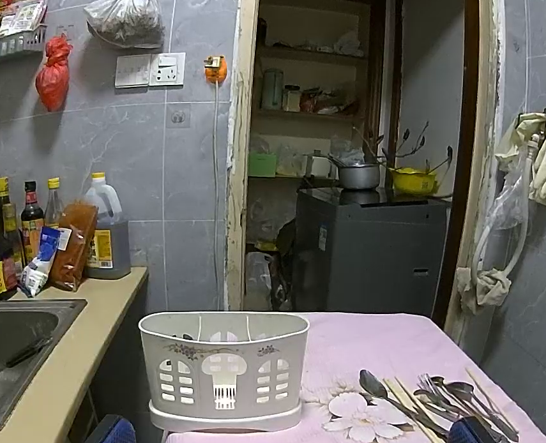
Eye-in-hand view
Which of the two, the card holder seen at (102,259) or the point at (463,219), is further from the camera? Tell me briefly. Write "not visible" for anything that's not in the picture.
not visible
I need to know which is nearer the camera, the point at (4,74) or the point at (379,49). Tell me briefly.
The point at (4,74) is the nearer one.
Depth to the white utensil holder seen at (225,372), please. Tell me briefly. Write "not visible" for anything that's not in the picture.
15.3 in from the camera.
